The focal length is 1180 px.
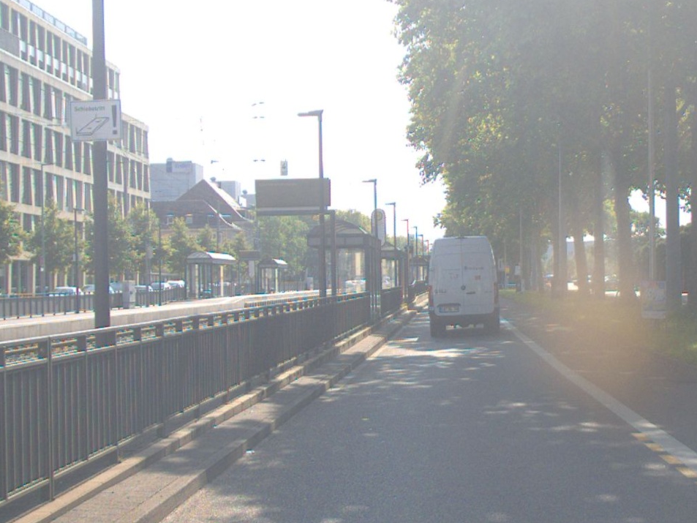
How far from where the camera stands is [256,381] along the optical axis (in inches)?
608

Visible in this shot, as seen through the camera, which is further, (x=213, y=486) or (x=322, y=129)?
(x=322, y=129)

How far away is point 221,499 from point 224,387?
4.58 metres

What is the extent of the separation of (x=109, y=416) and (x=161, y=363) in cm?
160

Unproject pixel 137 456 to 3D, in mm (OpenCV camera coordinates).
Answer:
(-1605, 1421, 9234)

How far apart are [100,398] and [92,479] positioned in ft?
1.84

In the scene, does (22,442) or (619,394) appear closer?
(22,442)

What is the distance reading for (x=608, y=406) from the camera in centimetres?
1418

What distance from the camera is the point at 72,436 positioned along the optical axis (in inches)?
310

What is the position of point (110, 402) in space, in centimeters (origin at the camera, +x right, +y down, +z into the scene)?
(-170, 97, 867)

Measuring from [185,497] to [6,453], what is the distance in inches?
69.6

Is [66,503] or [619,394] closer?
[66,503]

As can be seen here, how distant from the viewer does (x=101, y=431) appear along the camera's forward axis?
27.6ft

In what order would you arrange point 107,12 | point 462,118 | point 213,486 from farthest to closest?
point 462,118
point 107,12
point 213,486

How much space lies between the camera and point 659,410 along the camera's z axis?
13.5m

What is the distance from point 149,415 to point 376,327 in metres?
25.0

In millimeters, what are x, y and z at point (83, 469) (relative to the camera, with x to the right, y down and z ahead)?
(-1794, 1345, 8220)

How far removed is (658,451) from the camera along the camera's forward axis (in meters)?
10.4

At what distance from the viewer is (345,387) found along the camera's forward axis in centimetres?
1778

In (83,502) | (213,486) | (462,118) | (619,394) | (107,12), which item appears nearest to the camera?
(83,502)

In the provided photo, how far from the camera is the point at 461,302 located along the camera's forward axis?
31605 mm

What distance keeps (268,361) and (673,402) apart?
17.3ft

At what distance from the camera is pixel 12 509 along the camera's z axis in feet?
23.2
